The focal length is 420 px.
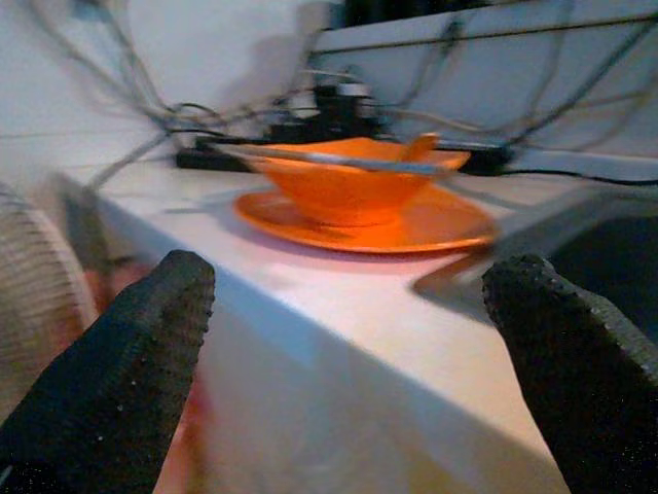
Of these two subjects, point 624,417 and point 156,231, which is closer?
point 624,417

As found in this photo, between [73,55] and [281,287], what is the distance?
1.961 feet

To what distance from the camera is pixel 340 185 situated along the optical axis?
0.994ft

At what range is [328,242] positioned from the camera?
0.957 feet

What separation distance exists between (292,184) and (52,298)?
275 millimetres

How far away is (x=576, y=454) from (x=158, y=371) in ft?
0.240

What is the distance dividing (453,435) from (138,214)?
0.361 m

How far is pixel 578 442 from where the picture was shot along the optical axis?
0.231 feet

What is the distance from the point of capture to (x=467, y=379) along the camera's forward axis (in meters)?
0.172

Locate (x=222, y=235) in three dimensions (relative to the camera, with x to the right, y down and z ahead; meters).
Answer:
(-0.091, -0.004, 0.348)

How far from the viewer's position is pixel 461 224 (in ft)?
1.122

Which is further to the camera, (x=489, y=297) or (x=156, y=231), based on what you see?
(x=156, y=231)

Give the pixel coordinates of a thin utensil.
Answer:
[339, 161]

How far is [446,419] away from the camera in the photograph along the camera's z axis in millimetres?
160

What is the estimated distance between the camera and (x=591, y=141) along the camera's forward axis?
555 mm

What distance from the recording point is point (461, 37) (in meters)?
0.626

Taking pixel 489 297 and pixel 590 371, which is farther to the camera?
pixel 489 297

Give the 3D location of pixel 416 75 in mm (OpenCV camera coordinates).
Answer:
(151, -286, 717)
